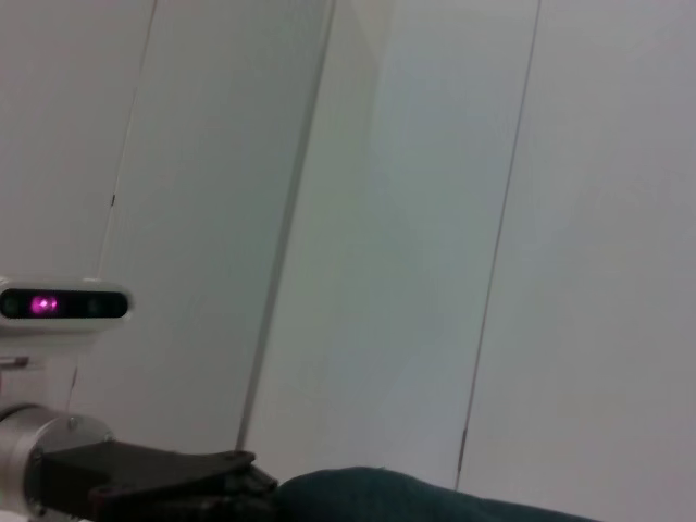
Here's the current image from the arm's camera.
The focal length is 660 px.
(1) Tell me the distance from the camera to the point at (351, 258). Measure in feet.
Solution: 3.4
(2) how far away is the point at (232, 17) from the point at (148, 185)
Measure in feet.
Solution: 1.2
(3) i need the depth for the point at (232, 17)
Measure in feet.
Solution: 4.1
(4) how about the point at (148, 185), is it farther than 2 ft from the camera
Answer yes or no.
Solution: Yes.
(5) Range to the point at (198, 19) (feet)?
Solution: 4.0
